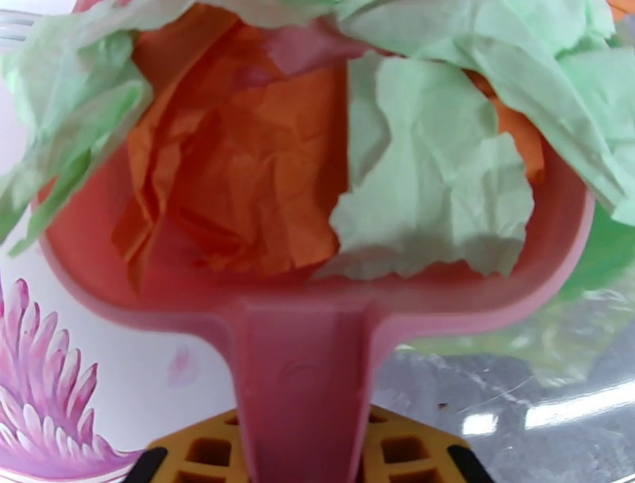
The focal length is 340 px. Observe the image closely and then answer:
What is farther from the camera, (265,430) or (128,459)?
(128,459)

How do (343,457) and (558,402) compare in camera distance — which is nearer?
(343,457)

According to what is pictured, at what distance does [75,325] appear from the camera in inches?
10.54

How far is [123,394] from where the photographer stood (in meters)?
0.291

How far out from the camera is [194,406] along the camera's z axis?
0.357m

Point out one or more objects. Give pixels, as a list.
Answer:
- pink dustpan (305,334)

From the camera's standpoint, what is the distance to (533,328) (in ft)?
0.966

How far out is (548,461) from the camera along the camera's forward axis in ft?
0.850

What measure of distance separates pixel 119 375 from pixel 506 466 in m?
0.478

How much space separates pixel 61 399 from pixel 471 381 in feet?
1.475

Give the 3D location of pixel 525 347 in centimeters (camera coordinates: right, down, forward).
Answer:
(23.9, 10.9, 29.8)

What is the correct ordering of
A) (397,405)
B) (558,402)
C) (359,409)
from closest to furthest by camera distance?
(359,409)
(558,402)
(397,405)

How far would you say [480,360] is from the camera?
1.078 feet

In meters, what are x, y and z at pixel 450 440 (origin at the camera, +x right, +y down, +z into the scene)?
(0.033, 0.046, 0.064)

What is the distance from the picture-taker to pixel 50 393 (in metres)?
0.223

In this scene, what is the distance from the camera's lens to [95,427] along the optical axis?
0.251 meters

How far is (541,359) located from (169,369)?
16.81 inches

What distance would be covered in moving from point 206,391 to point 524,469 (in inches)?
16.83
